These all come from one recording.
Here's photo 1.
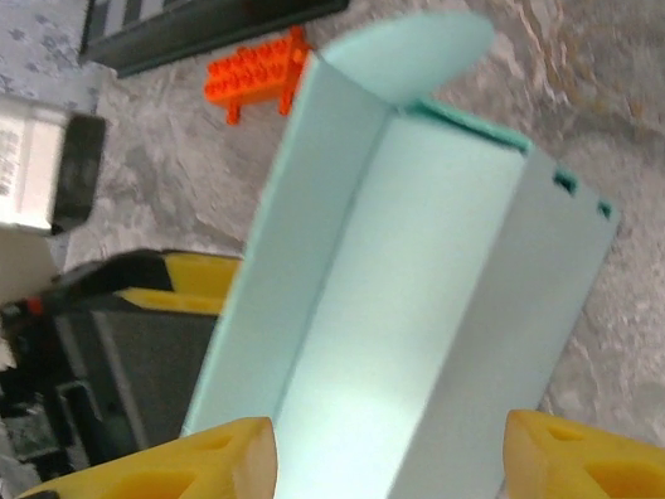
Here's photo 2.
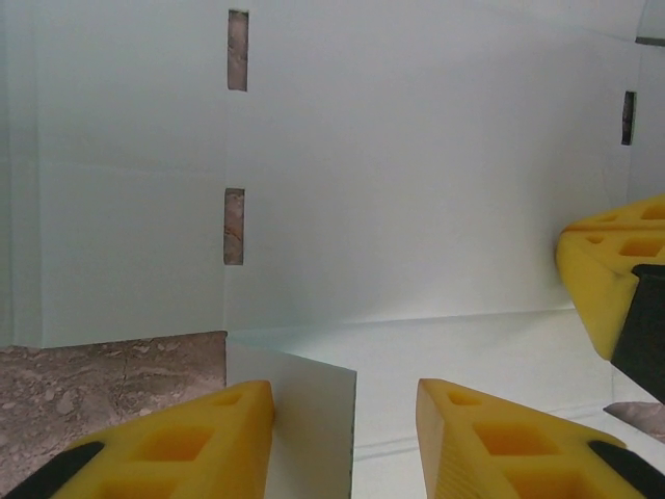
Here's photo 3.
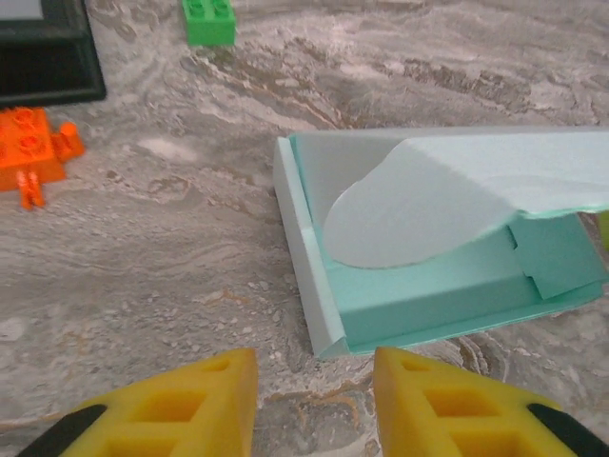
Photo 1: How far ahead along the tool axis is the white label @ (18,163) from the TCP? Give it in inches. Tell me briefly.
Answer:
3.1 in forward.
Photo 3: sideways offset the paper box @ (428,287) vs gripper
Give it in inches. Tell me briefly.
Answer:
2.6 in right to line up with the paper box @ (428,287).
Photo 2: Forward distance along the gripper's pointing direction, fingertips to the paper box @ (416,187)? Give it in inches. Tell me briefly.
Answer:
About 2.1 in.
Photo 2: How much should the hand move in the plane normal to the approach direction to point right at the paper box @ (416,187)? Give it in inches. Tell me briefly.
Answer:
Go 0.9 in right and 1.4 in up.
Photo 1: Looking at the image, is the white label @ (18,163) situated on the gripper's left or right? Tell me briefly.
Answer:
left
